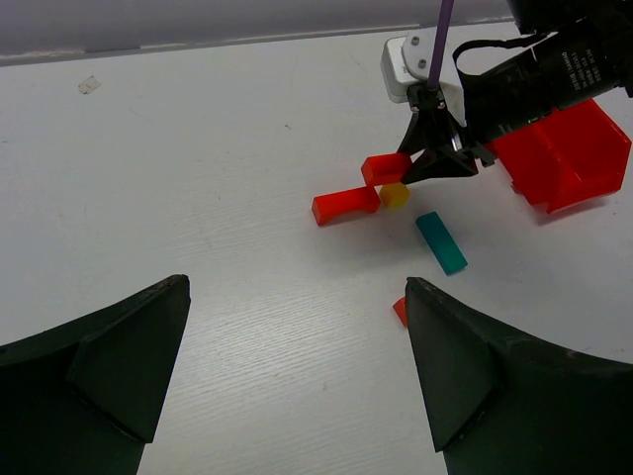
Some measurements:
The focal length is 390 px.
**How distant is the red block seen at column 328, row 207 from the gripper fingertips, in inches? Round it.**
Approx. 12 in.

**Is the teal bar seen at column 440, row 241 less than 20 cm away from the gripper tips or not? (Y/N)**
N.

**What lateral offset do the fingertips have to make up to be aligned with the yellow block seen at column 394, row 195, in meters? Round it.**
0.10 m to the right.

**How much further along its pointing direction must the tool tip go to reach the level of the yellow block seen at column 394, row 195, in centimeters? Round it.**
Approx. 25 cm.

